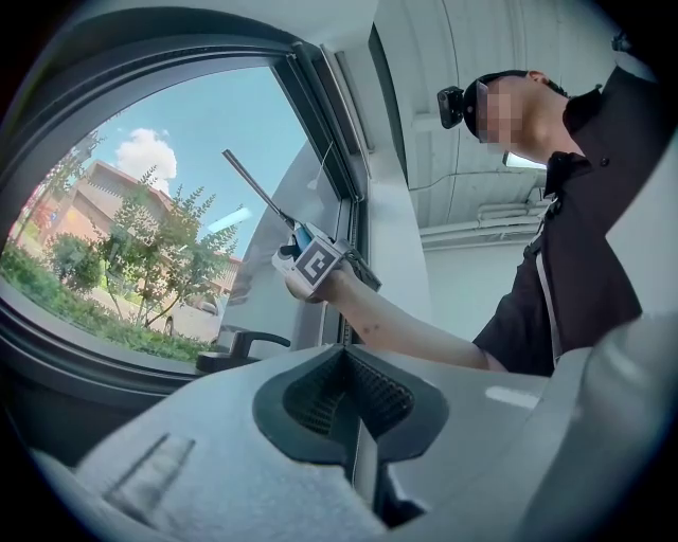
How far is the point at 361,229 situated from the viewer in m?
0.688

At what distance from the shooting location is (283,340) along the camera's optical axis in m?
0.272

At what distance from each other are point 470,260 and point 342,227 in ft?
7.411

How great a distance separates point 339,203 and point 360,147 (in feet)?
1.069

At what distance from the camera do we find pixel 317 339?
47.3 cm

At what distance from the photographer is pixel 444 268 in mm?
2058

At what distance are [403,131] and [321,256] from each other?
57.25 inches

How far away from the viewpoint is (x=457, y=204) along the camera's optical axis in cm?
175.4

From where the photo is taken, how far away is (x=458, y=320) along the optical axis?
1.732 metres

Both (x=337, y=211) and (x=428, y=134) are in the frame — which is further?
(x=428, y=134)

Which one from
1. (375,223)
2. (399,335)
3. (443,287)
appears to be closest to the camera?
(399,335)

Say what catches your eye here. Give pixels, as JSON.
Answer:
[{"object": "squeegee", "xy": [256, 190]}, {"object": "black window handle", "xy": [241, 344]}]

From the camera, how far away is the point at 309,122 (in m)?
0.442

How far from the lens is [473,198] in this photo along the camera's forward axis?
1.612 meters

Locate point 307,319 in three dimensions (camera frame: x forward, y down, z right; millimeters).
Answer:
(513, 171, -113)

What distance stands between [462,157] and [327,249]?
1.978 m

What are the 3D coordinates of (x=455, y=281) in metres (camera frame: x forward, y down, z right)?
(1.936, 0.182, 1.556)

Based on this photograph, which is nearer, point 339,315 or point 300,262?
point 300,262
